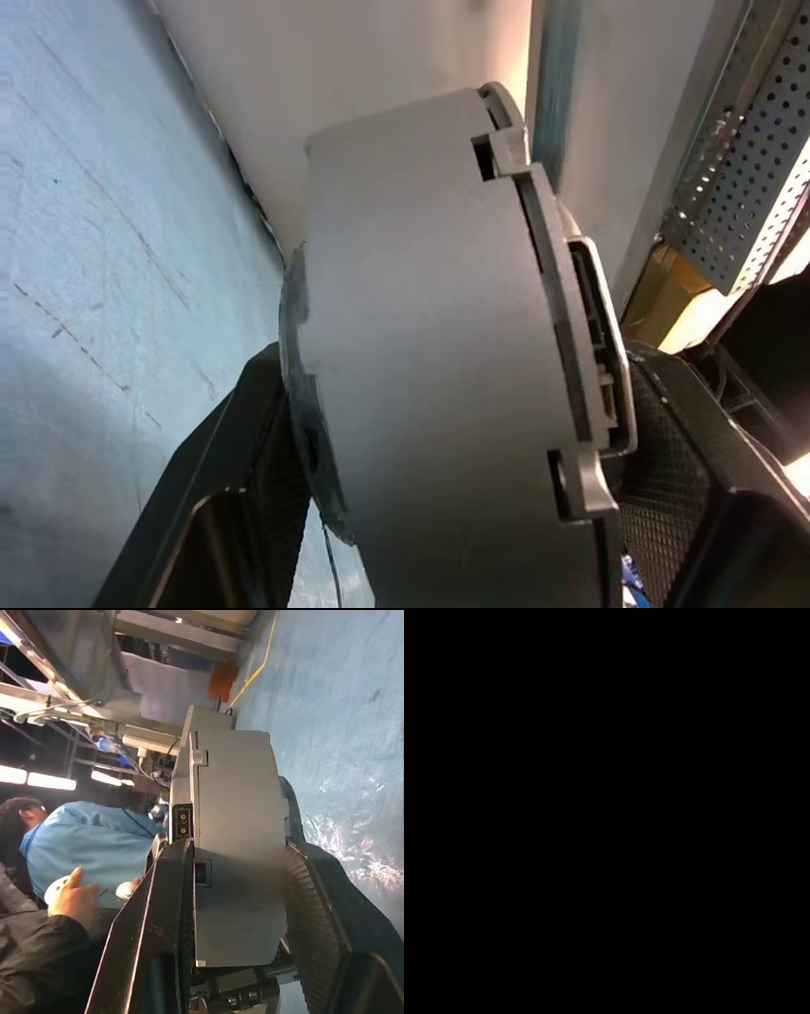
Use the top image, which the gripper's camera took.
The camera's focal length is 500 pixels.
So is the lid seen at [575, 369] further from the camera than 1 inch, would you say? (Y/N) Y
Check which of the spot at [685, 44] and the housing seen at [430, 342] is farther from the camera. The spot at [685, 44]
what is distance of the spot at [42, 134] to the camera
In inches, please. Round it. 6 inches
